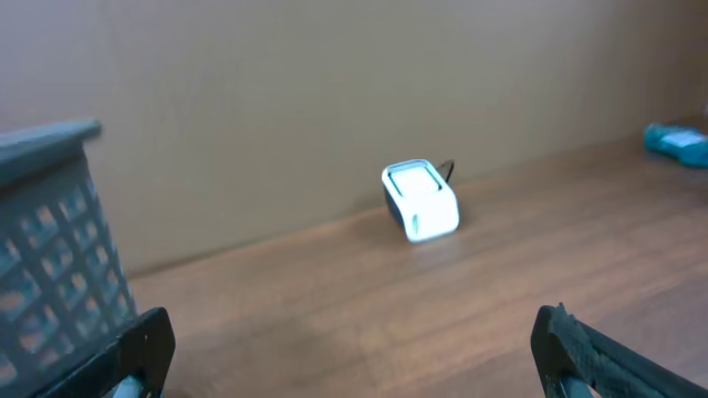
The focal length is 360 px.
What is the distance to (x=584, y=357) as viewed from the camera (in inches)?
2.90

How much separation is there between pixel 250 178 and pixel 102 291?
0.382m

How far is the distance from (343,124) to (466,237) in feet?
0.927

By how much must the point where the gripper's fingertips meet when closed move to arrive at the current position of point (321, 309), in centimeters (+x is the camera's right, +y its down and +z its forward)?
(-4.1, 10.5, 36.1)

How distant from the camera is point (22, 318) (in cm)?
18.1

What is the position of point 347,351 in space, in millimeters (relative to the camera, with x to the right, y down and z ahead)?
(-7, 163, 387)

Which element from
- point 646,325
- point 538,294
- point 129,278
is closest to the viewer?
point 646,325

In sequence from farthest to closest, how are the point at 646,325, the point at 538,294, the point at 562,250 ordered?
the point at 562,250
the point at 538,294
the point at 646,325

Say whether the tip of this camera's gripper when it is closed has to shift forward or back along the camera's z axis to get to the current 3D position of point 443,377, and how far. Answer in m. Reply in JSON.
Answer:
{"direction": "forward", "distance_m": 0.241}

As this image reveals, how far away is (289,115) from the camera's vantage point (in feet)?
1.983

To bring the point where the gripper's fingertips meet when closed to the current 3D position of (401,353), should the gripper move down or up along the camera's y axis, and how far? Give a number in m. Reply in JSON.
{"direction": "down", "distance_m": 0.126}

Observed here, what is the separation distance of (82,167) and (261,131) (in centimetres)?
35.8

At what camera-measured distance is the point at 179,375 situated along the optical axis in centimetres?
39.8

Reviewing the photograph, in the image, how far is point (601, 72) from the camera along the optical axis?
736 millimetres

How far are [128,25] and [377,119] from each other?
0.402 metres

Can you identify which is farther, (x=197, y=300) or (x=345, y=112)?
(x=345, y=112)

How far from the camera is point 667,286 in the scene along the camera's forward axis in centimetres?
38.5

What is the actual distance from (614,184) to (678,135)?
0.186 metres

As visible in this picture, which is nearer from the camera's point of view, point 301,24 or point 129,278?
point 301,24

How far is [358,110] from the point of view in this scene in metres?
0.632

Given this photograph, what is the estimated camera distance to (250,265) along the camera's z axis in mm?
586

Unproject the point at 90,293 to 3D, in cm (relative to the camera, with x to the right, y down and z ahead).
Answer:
(-17.9, 6.4, 24.0)

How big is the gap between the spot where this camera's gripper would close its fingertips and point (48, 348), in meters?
0.201

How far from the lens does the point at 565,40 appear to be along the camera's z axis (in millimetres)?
691

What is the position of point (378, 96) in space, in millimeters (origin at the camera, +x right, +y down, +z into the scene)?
(44, -182, 634)

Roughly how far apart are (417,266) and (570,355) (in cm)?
42.7

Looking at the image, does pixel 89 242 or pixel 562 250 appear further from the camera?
pixel 562 250
